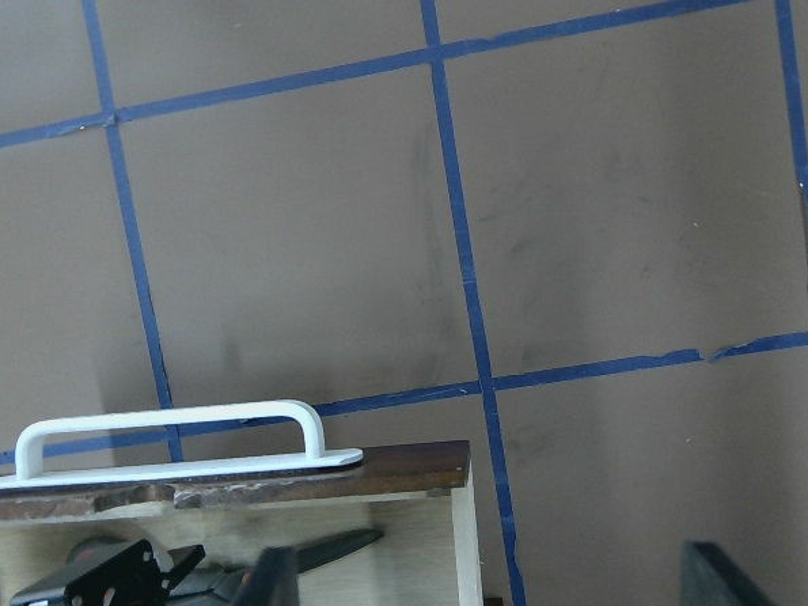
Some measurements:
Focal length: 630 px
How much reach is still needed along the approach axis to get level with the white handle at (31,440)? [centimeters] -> 17.6
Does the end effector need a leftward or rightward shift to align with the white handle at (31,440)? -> left
